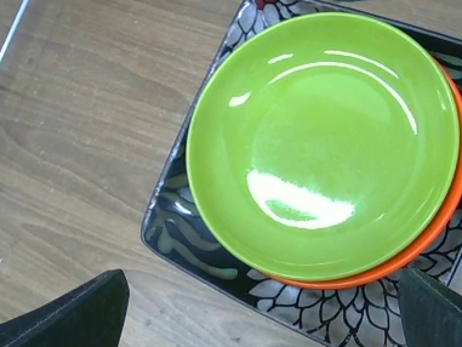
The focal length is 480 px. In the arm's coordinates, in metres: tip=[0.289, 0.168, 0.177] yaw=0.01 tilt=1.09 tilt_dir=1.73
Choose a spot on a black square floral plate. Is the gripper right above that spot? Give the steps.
Black square floral plate: pixel (355, 322)
Spot straight below the gripper: (337, 295)
Offset right in the picture ≈ 0.011 m
Offset up in the picture ≈ -0.015 m
Picture right, in the arm's axes = (cos(yaw), sin(yaw)) = (cos(0.01), sin(0.01)) = (1.000, 0.010)
Picture up, in the arm's axes = (-sin(yaw), cos(yaw)) = (-0.010, 1.000)
Move = offset right * picture right + offset up * picture up = 0.011 * (1.000, 0.010) + (-0.015) * (-0.010, 1.000) = (0.011, -0.015) m
New position = tip + move = (0.289, 0.168) + (0.011, -0.015) = (0.300, 0.153) m
Distance to move = sqrt(0.011^2 + (-0.015)^2) = 0.019 m
Lined up (within 0.02 m)? 0.019 < 0.02, so yes
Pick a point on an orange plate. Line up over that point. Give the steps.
Orange plate: pixel (423, 240)
Spot straight below the gripper: (337, 295)
Offset right in the picture ≈ 0.051 m
Offset up in the picture ≈ 0.024 m
Picture right, in the arm's axes = (cos(yaw), sin(yaw)) = (cos(0.01), sin(0.01)) = (1.000, 0.010)
Picture up, in the arm's axes = (-sin(yaw), cos(yaw)) = (-0.010, 1.000)
Move = offset right * picture right + offset up * picture up = 0.051 * (1.000, 0.010) + 0.024 * (-0.010, 1.000) = (0.051, 0.025) m
New position = tip + move = (0.289, 0.168) + (0.051, 0.025) = (0.340, 0.193) m
Distance to move = sqrt(0.051^2 + 0.025^2) = 0.057 m
Lined up before moving (within 0.02 m)? 0.057 >= 0.02, so no
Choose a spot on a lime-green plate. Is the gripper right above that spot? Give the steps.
Lime-green plate: pixel (323, 136)
Spot straight below the gripper: (337, 295)
Offset right in the picture ≈ 0.001 m
Offset up in the picture ≈ 0.088 m
Picture right, in the arm's axes = (cos(yaw), sin(yaw)) = (cos(0.01), sin(0.01)) = (1.000, 0.010)
Picture up, in the arm's axes = (-sin(yaw), cos(yaw)) = (-0.010, 1.000)
Move = offset right * picture right + offset up * picture up = 0.001 * (1.000, 0.010) + 0.088 * (-0.010, 1.000) = (0.000, 0.088) m
New position = tip + move = (0.289, 0.168) + (0.000, 0.088) = (0.289, 0.256) m
Distance to move = sqrt(0.000^2 + 0.088^2) = 0.088 m
Lined up (within 0.02 m)? 0.088 >= 0.02, so no
